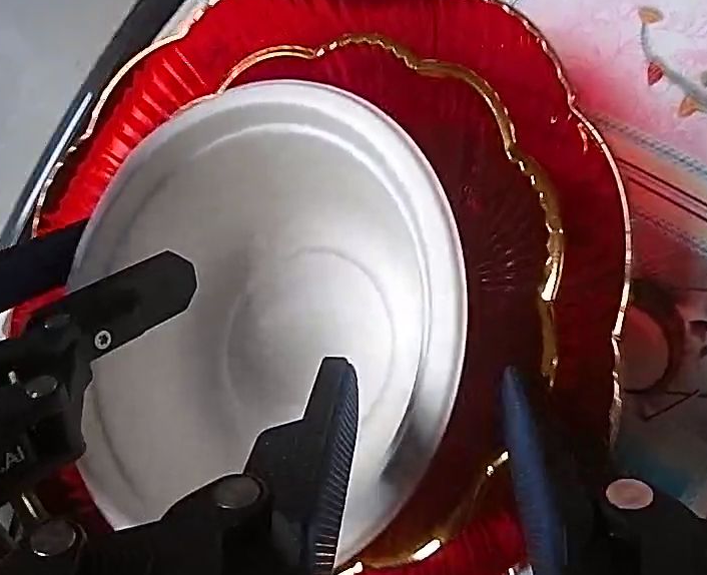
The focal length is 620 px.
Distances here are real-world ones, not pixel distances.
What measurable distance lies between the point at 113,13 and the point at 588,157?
6.553ft

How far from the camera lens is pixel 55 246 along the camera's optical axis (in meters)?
0.18

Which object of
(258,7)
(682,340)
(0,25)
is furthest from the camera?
(0,25)

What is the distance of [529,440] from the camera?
3.76 inches

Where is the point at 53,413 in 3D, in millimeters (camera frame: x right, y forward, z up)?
(-61, 113, -27)

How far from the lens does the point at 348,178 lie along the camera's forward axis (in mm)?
161

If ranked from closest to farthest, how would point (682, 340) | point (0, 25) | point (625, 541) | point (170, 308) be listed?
point (625, 541)
point (682, 340)
point (170, 308)
point (0, 25)

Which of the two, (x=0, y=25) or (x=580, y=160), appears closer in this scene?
(x=580, y=160)

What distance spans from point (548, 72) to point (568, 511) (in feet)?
0.32

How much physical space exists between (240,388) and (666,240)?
136mm

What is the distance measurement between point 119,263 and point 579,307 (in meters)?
0.13

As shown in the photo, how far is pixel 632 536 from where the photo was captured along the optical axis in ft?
0.23

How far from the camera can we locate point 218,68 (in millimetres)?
202

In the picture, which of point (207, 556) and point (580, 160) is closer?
point (207, 556)

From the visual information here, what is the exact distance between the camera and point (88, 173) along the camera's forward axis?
0.703 ft

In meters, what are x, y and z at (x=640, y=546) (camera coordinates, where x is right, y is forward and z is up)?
(0.035, 0.067, -0.034)

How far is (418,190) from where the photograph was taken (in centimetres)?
13.4

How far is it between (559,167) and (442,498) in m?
0.08

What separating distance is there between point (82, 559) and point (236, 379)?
12.5cm

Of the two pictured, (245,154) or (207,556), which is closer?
(207,556)

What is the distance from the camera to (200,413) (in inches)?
7.55

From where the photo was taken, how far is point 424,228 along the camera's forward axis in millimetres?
132

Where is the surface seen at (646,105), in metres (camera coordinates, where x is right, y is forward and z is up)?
(0.085, 0.160, 0.052)
